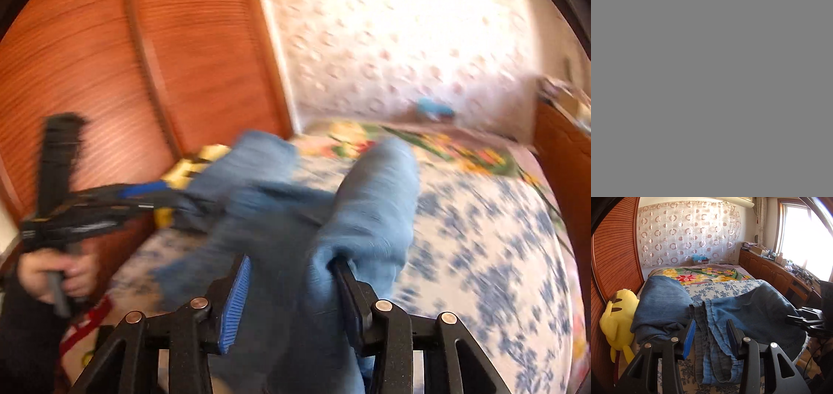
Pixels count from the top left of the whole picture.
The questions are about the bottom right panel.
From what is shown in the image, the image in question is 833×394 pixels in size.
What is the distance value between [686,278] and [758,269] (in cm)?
140.7

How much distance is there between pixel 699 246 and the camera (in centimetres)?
178.0

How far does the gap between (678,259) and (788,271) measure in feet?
6.836

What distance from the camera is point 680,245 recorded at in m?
1.621

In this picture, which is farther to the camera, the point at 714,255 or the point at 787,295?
the point at 714,255

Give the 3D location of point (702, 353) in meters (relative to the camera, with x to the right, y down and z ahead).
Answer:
(-0.017, 0.113, 0.162)

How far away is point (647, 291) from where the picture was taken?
0.867ft

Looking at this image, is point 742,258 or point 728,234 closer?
point 728,234

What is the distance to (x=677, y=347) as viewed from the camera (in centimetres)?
6.7

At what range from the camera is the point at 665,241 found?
1.470 meters

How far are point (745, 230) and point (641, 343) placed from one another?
2.582m

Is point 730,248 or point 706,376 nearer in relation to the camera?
point 706,376

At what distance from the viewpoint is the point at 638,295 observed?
0.676 meters

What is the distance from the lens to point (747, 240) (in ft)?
6.266

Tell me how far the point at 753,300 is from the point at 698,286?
0.255 metres

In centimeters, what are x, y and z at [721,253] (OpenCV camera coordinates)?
(23.6, -102.5, 196.5)

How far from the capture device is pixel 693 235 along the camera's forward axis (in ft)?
5.216
